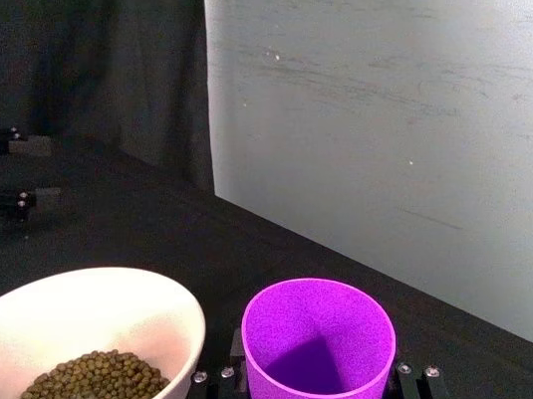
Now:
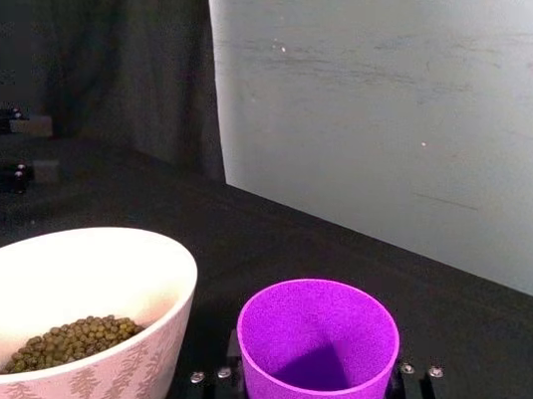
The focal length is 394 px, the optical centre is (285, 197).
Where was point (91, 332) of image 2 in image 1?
[96, 369]
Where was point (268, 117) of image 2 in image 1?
[259, 123]
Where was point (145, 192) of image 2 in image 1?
[138, 204]
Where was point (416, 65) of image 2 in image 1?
[408, 86]
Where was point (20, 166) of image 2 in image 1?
[23, 195]
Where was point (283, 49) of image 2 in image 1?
[277, 57]
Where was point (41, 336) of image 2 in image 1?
[48, 374]
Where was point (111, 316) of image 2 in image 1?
[114, 351]
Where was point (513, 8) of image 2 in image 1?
[504, 41]
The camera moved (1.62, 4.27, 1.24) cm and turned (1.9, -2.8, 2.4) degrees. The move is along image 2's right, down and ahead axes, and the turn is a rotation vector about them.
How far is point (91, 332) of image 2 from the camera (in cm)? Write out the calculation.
Match in image 1: (96, 369)
Lens distortion: small
With the camera's turn undone = (96, 369) rotated by (-1.9, 2.8, -2.4) degrees = (124, 388)
Shift in y = 388 - 332 = 56 px
Pixels from centre = 388 - 197 = 191 px
Depth = (focal length * move down - pixels from centre * move ahead) / shift = (394 * 4.27 - 191 * 1.24) / 56 = (1682.38 - 236.84) / 56 = 1445.54 / 56 = 25.8 cm
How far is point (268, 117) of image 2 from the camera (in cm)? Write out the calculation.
Match in image 1: (259, 123)
Lens distortion: small
With the camera's turn undone = (259, 123) rotated by (-1.9, 2.8, -2.4) degrees = (276, 137)
Shift in y = 137 - 117 = 20 px
Pixels from centre = 137 - 197 = -60 px
Depth = (focal length * move down - pixels from centre * move ahead) / shift = (394 * 4.27 - (-60) * 1.24) / 20 = (1682.38 - (-74.4)) / 20 = 1756.78 / 20 = 87.8 cm
